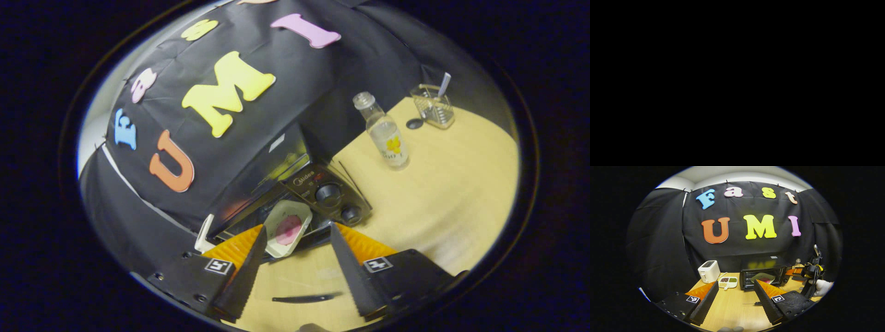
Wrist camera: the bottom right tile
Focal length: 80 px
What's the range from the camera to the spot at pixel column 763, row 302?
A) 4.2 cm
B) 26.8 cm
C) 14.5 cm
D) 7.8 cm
D
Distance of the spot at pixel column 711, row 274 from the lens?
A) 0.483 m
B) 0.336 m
A
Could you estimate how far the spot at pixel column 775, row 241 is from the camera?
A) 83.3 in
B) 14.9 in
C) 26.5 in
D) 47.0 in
C
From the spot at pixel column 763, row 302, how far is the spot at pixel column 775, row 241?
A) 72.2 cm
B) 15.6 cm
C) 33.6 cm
A
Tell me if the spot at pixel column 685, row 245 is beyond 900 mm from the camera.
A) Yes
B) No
B
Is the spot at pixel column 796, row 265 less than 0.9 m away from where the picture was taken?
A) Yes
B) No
A
